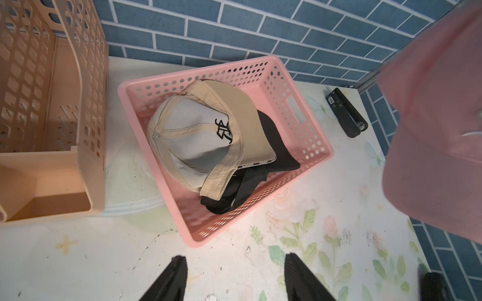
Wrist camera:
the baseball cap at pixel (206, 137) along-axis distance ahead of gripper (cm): 22
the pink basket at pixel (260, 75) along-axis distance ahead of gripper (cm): 42
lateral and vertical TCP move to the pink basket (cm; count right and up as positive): (6, 8)
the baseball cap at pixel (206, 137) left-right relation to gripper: left
